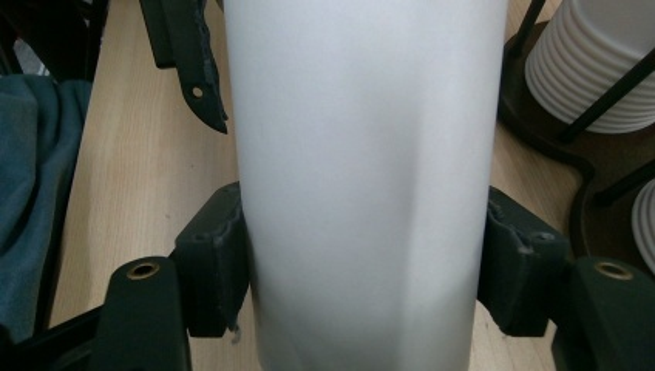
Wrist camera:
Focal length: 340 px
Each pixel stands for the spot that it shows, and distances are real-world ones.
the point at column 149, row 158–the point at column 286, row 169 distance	0.18 m
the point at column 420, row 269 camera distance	0.06 m
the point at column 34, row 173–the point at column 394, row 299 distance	0.21 m
